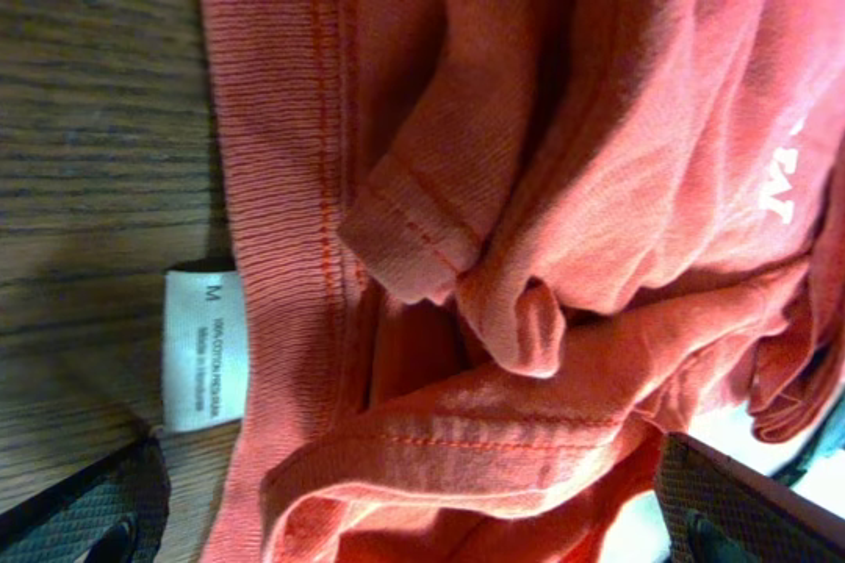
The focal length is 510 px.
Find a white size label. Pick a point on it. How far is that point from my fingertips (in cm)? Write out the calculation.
Where the fingertips would meet: pixel (410, 462), depth ≈ 9.5 cm
White size label: pixel (202, 352), depth ≈ 9.1 cm
Ahead = object depth − fingertip depth = 9.1 − 9.5 = -0.4 cm
Right of the fingertips ≈ -3.7 cm
Down from the fingertips ≈ -2.1 cm
Distance = √(ahead² + right² + down²) = √((-0.4)² + (-3.7)² + (-2.1)²) = 4.3 cm
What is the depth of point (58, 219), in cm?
7.0
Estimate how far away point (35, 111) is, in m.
0.064
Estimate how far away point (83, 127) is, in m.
0.068
